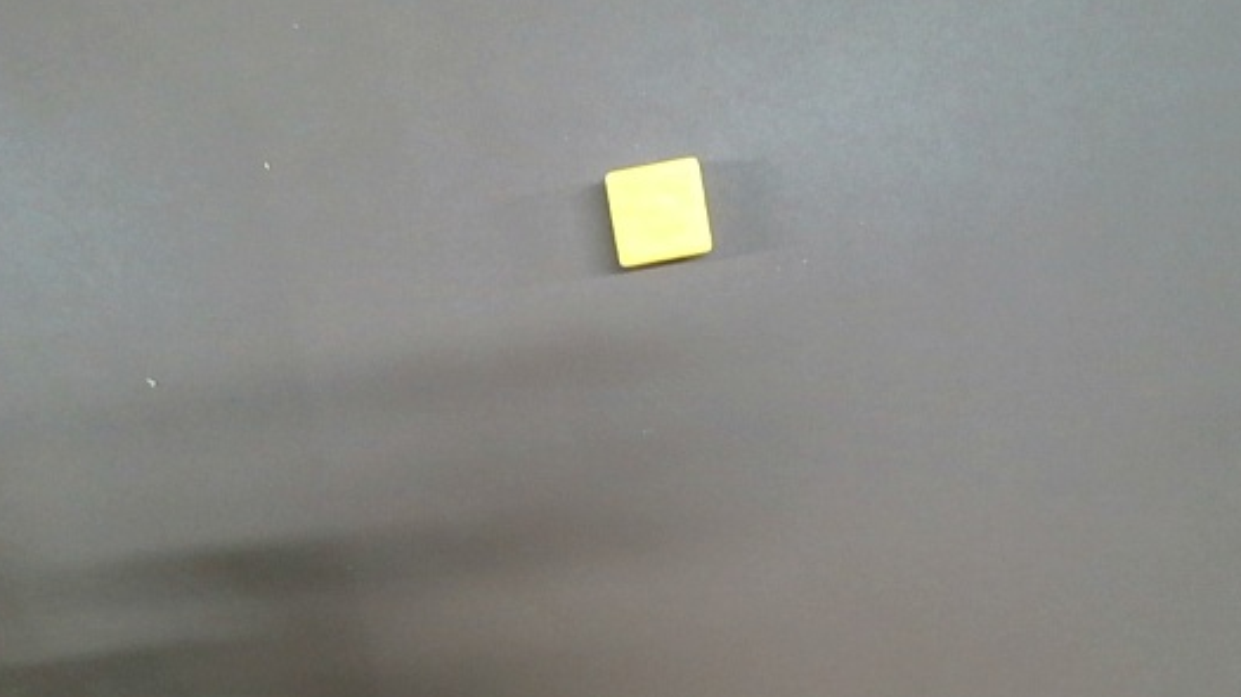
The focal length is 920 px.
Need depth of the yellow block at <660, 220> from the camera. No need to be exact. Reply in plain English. The yellow block at <660, 220> is at a depth of 49 centimeters.
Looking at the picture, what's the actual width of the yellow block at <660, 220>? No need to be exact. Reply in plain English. Edge to edge, the yellow block at <660, 220> spans 5 centimeters.
